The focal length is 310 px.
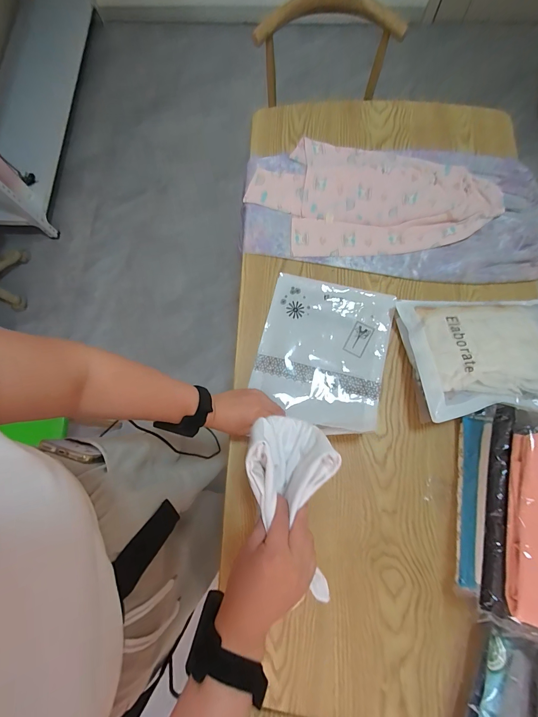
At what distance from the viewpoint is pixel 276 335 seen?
604 millimetres

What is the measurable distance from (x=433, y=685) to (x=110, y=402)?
24.68 inches

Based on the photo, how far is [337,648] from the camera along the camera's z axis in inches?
18.64

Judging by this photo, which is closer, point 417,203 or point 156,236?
point 417,203

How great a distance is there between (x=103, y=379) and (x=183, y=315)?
44.89 inches

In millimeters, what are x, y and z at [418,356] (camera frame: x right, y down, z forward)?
(259, -3, 535)

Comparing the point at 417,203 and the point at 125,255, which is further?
the point at 125,255

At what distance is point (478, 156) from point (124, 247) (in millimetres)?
1444

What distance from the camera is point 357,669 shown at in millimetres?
477

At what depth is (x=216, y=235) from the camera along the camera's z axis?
58.32 inches

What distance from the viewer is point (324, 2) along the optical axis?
2.973ft

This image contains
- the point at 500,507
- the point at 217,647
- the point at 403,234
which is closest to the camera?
the point at 217,647

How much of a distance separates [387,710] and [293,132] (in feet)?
3.65

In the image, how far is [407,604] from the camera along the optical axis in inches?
19.53

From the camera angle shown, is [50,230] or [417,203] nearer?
[417,203]

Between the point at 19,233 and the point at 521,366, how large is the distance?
6.724ft

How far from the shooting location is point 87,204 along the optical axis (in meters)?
1.66

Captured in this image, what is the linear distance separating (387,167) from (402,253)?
198 mm

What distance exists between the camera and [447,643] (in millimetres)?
479

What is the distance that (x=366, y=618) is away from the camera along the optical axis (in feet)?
1.60

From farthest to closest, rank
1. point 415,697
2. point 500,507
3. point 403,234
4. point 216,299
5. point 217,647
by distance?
point 216,299 → point 403,234 → point 415,697 → point 500,507 → point 217,647

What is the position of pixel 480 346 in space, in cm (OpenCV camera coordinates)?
(34.4, -1.9, 50.4)

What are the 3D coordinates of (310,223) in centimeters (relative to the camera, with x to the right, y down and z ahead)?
(9.0, -29.3, 67.1)
